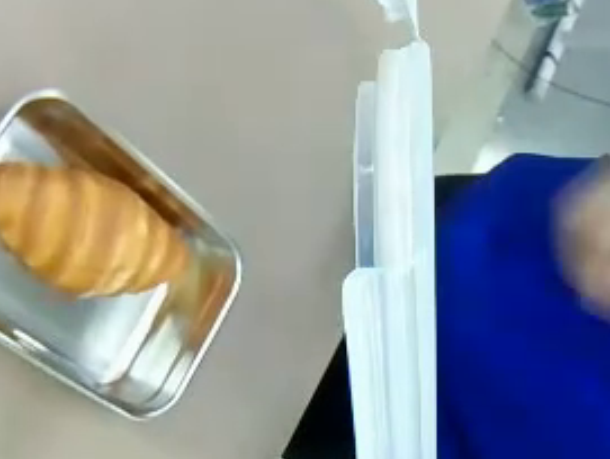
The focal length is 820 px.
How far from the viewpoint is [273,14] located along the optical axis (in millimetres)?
578

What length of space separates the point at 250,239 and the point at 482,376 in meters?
0.20

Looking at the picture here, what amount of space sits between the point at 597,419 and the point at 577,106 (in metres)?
2.33

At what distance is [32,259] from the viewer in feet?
1.45

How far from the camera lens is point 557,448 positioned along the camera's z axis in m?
0.54

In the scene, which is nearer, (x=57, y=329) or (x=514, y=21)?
(x=57, y=329)

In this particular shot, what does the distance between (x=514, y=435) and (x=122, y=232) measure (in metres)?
0.32

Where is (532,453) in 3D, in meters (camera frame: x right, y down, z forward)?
(0.163, 0.161, 0.557)

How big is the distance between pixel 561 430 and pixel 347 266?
0.22m

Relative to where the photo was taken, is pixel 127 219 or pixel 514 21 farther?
pixel 514 21

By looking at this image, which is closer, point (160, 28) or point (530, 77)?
point (160, 28)

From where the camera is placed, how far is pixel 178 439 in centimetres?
55.3

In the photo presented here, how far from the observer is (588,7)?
8.847 ft

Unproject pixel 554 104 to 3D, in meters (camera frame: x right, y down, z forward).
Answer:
(0.810, -0.415, 2.561)

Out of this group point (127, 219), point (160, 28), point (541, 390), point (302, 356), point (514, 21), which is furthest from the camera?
point (514, 21)

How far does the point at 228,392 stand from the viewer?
581 millimetres

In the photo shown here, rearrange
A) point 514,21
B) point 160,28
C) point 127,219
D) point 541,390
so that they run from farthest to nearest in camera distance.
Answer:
point 514,21
point 541,390
point 160,28
point 127,219

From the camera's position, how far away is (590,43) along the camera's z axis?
2.48 meters

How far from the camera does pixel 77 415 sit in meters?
0.49

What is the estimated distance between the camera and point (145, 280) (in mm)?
484

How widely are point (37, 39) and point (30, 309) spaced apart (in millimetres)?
159

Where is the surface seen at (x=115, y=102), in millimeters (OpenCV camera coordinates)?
(-118, -80, 497)

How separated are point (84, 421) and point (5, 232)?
0.14 meters
